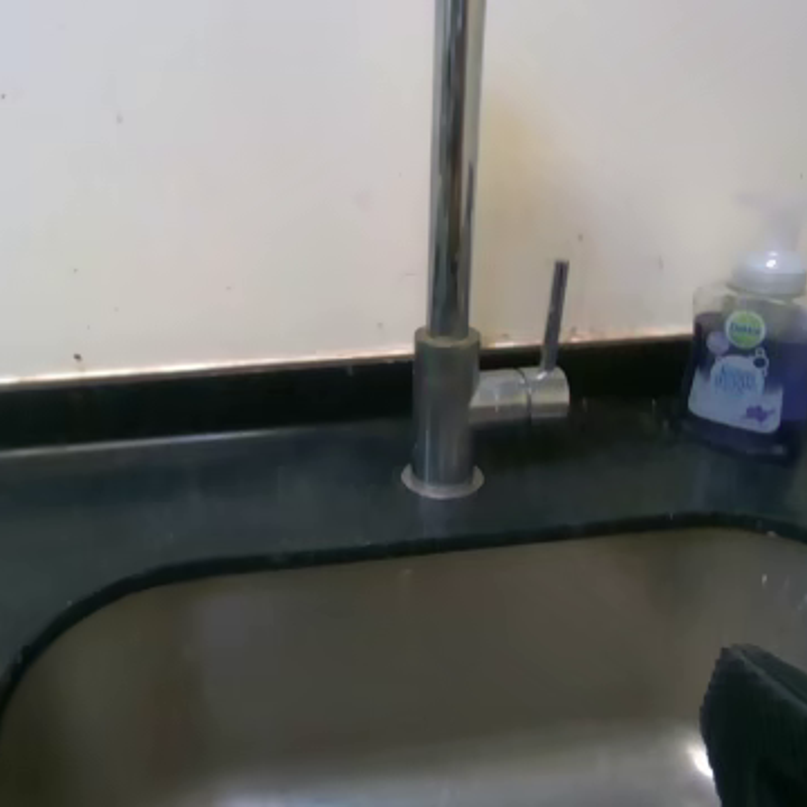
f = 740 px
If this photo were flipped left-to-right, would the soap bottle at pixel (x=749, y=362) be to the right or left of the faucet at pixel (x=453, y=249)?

left

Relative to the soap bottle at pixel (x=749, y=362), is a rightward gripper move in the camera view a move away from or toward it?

toward

